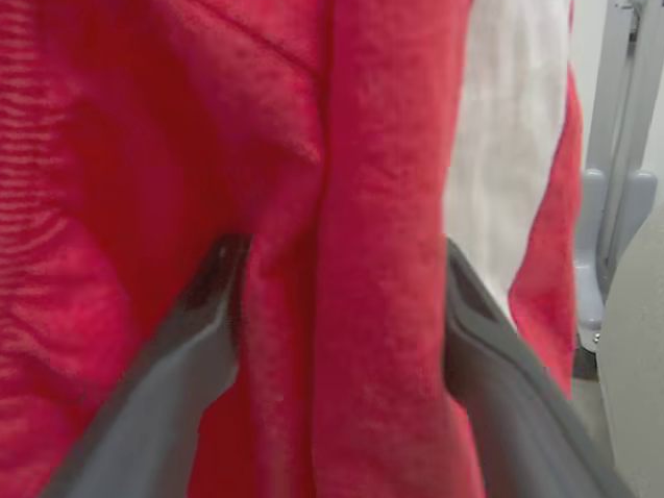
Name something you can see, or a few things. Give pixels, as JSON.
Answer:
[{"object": "close bright-red ribbed fabric garment", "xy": [119, 95]}]

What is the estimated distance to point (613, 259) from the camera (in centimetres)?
80.2

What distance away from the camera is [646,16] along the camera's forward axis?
0.647 m

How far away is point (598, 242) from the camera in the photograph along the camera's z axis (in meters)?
0.812

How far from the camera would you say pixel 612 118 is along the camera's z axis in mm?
724

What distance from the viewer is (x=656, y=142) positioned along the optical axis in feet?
2.377
